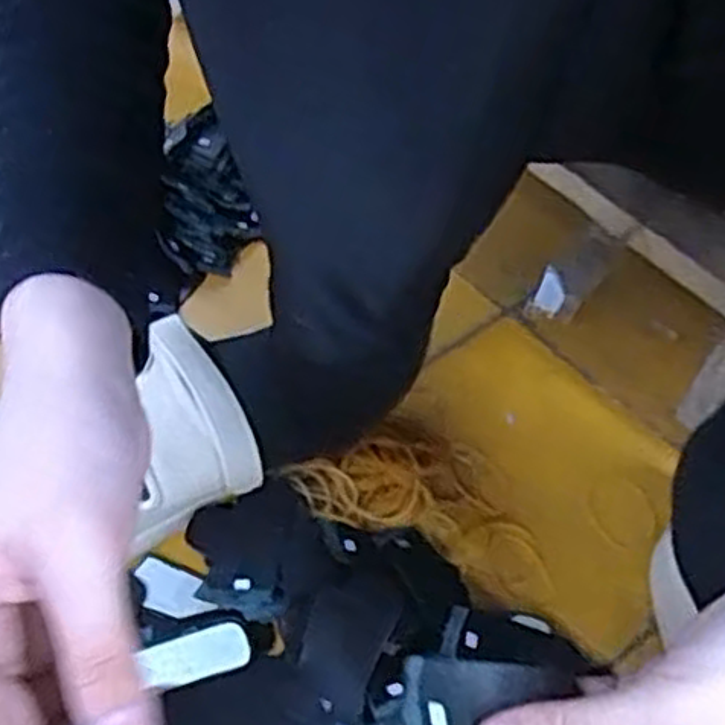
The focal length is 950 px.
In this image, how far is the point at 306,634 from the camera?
455 millimetres

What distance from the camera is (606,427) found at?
0.589m

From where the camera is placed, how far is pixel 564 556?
53.7 centimetres

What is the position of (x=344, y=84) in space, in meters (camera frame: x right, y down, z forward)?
(-0.008, -0.094, 0.336)

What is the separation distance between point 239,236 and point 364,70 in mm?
326

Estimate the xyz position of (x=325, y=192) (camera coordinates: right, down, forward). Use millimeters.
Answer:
(-15, -61, 356)

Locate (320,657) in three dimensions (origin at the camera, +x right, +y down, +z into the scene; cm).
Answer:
(-2.1, 14.2, 44.9)

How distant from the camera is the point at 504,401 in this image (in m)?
0.597

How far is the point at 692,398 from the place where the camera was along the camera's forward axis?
0.582m

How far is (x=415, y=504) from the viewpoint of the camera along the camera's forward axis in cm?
53.2

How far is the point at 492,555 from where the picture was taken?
0.530 m

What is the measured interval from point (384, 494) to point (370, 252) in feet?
0.645

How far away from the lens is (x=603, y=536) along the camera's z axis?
1.797ft

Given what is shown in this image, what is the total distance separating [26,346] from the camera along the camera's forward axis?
0.270 m
